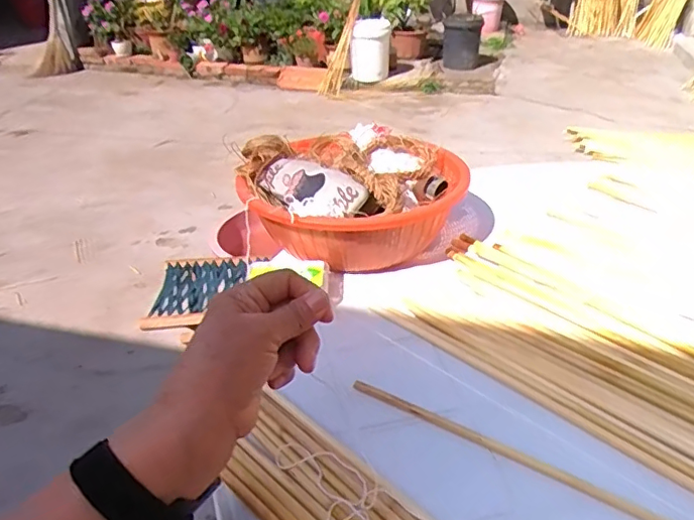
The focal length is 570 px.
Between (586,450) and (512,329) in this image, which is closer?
(586,450)

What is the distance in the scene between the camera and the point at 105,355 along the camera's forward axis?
1582 millimetres

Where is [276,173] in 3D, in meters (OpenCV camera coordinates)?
(-0.078, -0.097, 0.645)

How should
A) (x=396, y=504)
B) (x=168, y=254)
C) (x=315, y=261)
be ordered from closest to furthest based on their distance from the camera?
(x=396, y=504), (x=315, y=261), (x=168, y=254)

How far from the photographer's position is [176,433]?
308 millimetres

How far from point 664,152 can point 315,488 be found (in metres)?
1.36

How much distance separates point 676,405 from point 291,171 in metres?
0.43

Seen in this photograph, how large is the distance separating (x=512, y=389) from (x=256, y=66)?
8.557ft

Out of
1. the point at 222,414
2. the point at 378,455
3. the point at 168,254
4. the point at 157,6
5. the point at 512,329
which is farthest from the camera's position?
the point at 157,6

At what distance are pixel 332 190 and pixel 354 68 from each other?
2416 mm

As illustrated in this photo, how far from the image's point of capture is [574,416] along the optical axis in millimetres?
464

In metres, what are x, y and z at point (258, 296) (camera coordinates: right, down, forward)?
(-0.054, 0.023, 0.357)

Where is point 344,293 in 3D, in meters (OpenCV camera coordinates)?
(-0.002, 0.036, 0.608)

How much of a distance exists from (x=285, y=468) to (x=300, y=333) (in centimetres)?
11.8

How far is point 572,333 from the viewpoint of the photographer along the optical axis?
1.713 ft

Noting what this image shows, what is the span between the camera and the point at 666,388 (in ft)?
1.51

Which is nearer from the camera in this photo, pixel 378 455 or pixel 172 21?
pixel 378 455

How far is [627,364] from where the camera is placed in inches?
19.12

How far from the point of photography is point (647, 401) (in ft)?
1.50

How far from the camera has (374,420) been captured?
46.3 cm

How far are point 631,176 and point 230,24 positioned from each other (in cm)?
221.4

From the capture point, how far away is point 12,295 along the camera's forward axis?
5.980 feet

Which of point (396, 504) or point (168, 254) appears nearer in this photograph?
point (396, 504)
